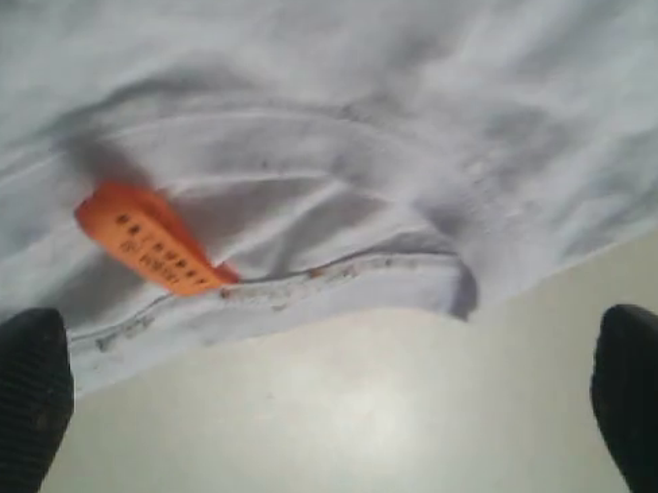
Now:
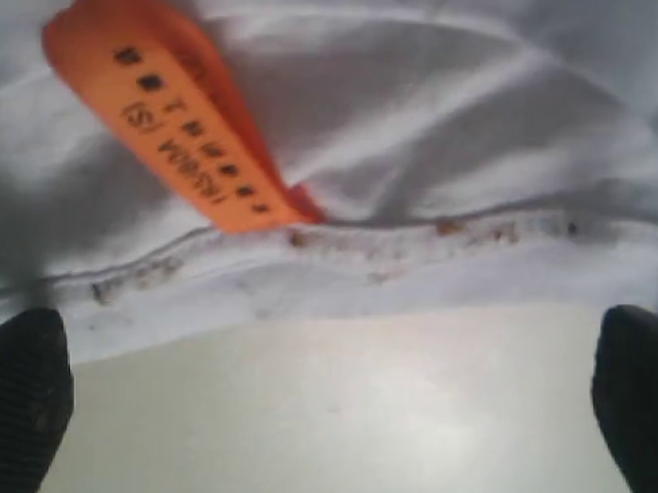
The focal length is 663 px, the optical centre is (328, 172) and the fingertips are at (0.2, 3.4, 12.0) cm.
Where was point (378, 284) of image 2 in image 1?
[278, 312]
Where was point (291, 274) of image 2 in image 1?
[223, 315]
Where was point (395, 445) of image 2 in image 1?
[315, 414]
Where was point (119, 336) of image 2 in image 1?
[114, 370]
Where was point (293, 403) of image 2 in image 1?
[240, 397]
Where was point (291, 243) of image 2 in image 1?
[221, 297]
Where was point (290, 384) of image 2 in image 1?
[236, 384]
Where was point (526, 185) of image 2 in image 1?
[355, 244]
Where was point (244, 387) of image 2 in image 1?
[205, 392]
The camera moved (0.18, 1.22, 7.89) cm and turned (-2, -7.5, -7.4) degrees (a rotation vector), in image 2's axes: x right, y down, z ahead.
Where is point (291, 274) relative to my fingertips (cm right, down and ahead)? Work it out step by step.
Match in image 1: (223, 315)
Lens distortion: small
Corrected for the turn = (223, 315) rotated by (2, 7.5, 7.4) degrees = (295, 280)
Parallax in y = 280 - 274 = 6 px, too small to triangulate
Depth by eye: about 12.5 cm
Right of the camera = (x - centre x) * depth / focal length = (291 - 328) * 12.5 / 663 = -0.7 cm
Down from the camera = (y - centre y) * depth / focal length = (274 - 172) * 12.5 / 663 = 1.9 cm
From the fingertips = (right, down, depth) - fingertips = (-0.7, 1.9, 12.5) - (0.2, 3.4, 12.0) = (-0.9, -1.5, 0.5) cm
Would the fingertips close on that exact spot? maybe
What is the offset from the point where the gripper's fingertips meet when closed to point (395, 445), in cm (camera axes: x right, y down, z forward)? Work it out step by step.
Match in image 1: (315, 414)
Lens distortion: small
Corrected for the turn = (315, 414) rotated by (2, 7.5, 7.4) degrees = (372, 391)
Parallax in y = 391 - 445 = -54 px
Pixels from centre = 391 - 172 = 219 px
Depth = (focal length * move down - pixels from centre * move ahead) / parallax = (663 * 1.22 - 219 * 7.89) / (-54) = (808.86 - 1727.91) / (-54) = -919.05 / (-54) = 17.0 cm
Right of the camera = (x - centre x) * depth / focal length = (395 - 328) * 17.0 / 663 = 1.7 cm
Down from the camera = (y - centre y) * depth / focal length = (445 - 172) * 17.0 / 663 = 7.0 cm
From the fingertips = (right, down, depth) - fingertips = (1.7, 7.0, 17.0) - (0.2, 3.4, 12.0) = (1.5, 3.6, 5.0) cm
Would the fingertips close on that exact spot? no
